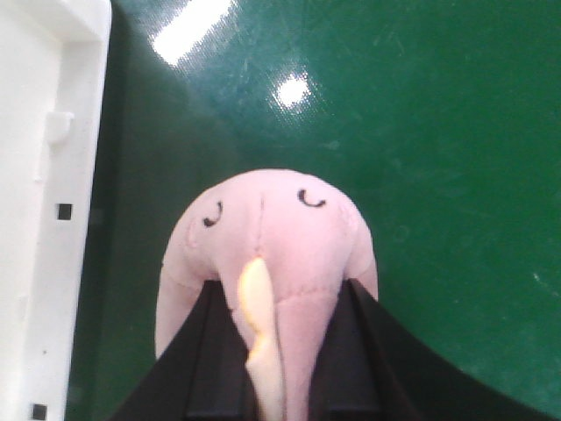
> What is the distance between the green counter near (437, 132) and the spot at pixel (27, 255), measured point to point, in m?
about 0.16 meters
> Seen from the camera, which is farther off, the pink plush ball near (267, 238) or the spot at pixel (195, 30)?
the spot at pixel (195, 30)
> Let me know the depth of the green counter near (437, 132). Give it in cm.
about 17 centimeters
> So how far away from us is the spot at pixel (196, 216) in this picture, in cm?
about 12 centimeters
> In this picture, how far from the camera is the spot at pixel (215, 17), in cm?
about 19 centimeters
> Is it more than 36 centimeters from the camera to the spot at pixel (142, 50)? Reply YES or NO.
NO
